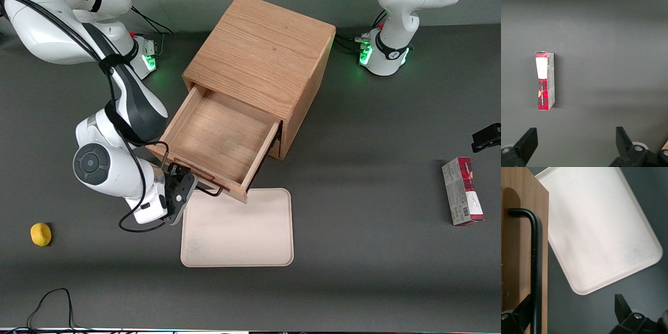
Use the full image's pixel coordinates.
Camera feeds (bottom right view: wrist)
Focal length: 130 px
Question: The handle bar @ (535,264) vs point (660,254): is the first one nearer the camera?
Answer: Yes

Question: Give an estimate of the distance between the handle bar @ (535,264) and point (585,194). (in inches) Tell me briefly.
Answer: Measured in 3D, the distance from the handle bar @ (535,264) to point (585,194) is 12.8 inches.

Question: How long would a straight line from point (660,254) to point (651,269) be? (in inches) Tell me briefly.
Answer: The direct distance between point (660,254) and point (651,269) works out to 1.9 inches.

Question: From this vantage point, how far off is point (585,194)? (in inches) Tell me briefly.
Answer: Along the camera's viewing axis, point (585,194) is 15.5 inches out.

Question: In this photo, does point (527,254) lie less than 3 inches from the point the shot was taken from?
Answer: No

